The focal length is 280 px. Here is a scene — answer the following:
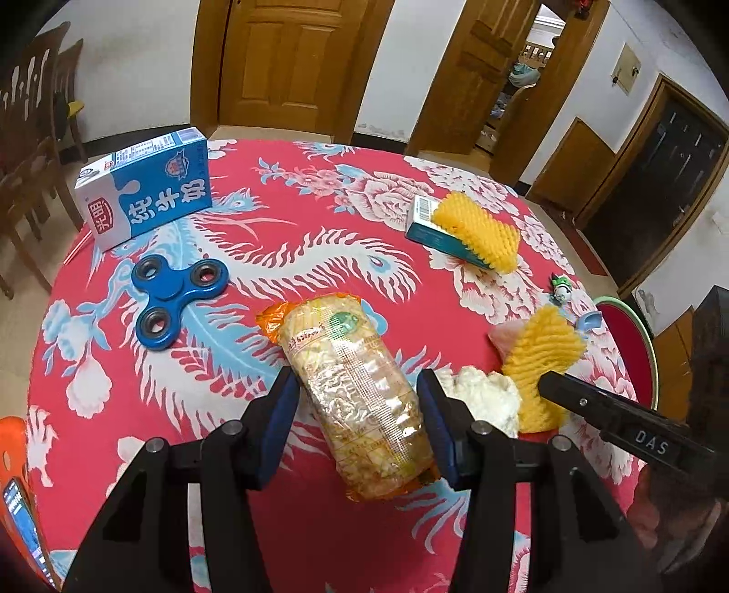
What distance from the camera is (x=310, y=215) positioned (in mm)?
224

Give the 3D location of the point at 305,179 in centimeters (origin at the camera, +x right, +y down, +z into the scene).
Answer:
(-5.5, -12.2, 25.6)

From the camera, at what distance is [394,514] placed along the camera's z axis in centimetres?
11.1

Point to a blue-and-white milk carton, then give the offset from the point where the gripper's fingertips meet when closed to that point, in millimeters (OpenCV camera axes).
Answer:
[146,187], offset (-156, -118, 17)

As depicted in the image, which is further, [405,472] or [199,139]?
[199,139]

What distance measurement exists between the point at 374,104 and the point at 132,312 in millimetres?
1654

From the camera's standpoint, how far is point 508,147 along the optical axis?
1.75 m

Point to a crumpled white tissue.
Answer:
(488, 399)

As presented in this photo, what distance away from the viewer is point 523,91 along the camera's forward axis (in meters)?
1.40

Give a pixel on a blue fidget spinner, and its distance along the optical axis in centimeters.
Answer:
(178, 304), 14.0 centimeters

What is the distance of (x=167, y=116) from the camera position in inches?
42.42

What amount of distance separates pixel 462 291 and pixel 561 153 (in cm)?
232.6

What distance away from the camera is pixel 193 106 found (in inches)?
42.61

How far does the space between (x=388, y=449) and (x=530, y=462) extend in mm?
53

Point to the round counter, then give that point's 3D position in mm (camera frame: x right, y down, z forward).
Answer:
(319, 256), at (-30, -33, 198)

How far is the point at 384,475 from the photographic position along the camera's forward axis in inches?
3.58

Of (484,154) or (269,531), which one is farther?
(484,154)

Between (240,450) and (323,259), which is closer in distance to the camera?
(240,450)

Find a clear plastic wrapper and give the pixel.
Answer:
(360,392)

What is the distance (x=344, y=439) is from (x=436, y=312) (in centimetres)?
12.2

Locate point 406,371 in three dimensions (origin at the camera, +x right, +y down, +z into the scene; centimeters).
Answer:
(2.7, 4.2, 16.2)

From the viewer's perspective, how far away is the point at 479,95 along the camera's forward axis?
4.667 feet

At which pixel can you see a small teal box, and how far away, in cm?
(433, 228), 22.2 cm
